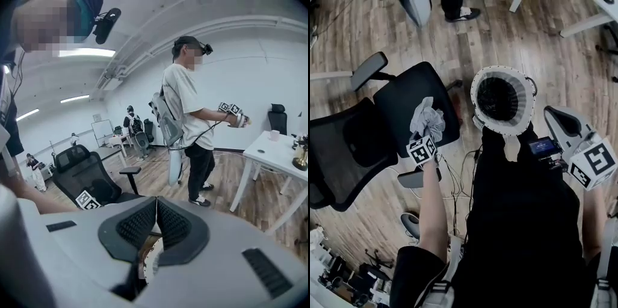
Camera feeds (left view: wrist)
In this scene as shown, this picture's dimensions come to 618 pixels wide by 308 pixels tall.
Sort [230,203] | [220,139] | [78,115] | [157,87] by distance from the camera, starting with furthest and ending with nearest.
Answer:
[78,115]
[157,87]
[220,139]
[230,203]

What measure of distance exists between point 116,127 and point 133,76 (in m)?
2.52

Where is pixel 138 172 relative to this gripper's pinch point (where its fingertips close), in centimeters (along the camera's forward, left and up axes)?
(58.7, 12.3, -9.2)

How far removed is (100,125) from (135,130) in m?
3.33

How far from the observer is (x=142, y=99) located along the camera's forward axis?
2.95m

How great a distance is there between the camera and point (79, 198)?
0.32 metres

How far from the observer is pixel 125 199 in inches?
33.31

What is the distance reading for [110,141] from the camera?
3.46 meters

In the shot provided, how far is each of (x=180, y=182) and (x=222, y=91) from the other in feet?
7.00

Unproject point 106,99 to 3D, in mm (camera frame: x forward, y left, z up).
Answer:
(4425, 2766, 3090)

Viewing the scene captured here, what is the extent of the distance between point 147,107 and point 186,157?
2.13 m

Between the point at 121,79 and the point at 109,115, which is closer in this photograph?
the point at 121,79

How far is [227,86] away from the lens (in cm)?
132.5

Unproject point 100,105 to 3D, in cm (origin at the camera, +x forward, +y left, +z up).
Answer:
(434.7, 305.2, 272.9)

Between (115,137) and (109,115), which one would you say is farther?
(109,115)

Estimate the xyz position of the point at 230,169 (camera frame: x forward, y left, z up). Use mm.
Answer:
(1352, -1408, -303)

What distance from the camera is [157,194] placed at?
1.39 m

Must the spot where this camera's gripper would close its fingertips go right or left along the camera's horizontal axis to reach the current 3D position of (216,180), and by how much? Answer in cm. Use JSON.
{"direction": "right", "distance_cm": 101.7}

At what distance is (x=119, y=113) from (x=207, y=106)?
390.3 cm

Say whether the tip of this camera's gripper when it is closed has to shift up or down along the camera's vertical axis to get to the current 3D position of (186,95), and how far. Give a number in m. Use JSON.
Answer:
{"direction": "up", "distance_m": 0.435}

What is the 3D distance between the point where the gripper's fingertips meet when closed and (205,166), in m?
0.80

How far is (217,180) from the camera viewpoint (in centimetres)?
124.9

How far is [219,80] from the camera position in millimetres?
1358

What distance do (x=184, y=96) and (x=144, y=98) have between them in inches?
114.05

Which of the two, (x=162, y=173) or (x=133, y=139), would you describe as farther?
(x=133, y=139)

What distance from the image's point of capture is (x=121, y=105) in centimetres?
378.5

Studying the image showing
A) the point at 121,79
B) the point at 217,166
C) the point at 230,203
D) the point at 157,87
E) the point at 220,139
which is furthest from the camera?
the point at 121,79
